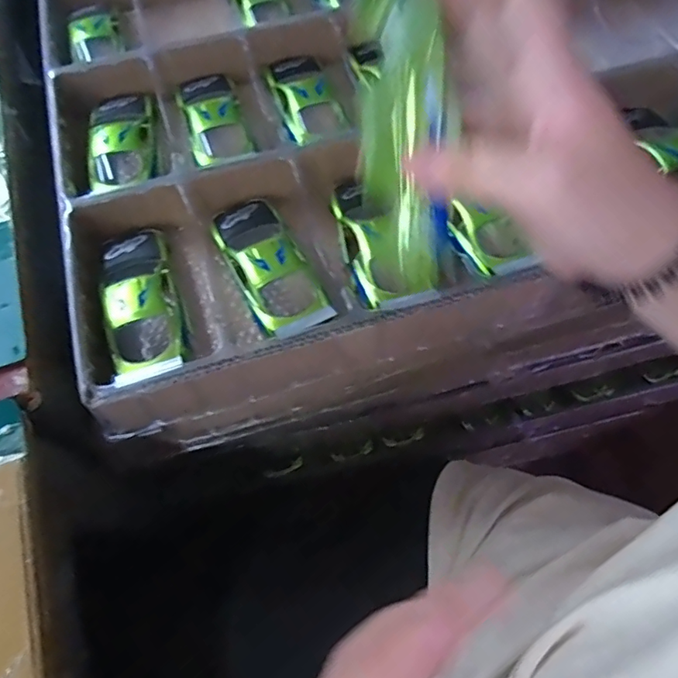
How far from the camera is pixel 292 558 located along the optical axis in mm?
511

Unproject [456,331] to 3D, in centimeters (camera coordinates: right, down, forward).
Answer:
(7.9, -0.5, 34.6)

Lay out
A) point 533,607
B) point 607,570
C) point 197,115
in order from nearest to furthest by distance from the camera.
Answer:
point 607,570 → point 533,607 → point 197,115

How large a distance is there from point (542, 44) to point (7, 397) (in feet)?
1.053

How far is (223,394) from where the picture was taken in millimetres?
318

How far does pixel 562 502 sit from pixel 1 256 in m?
0.458

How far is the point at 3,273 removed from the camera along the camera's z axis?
0.330 metres

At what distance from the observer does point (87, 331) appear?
0.307 metres

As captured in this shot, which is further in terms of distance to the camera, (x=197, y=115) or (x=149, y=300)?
(x=197, y=115)

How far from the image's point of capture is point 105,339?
0.318 m

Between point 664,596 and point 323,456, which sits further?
point 323,456

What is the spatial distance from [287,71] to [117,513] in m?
0.401

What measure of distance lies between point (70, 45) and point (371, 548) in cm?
57.1

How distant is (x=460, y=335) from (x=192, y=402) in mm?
184

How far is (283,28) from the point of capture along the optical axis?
1.446 feet

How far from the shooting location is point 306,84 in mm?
409

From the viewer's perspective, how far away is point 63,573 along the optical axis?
0.292 metres

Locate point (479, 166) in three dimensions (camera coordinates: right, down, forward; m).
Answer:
(0.055, -0.068, 0.202)

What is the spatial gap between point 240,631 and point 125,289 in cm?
31.2

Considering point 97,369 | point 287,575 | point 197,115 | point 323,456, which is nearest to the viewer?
point 97,369

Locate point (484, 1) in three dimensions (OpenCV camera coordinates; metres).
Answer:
(0.059, -0.136, 0.207)

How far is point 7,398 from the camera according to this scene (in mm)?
288

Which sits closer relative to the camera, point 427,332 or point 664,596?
point 664,596
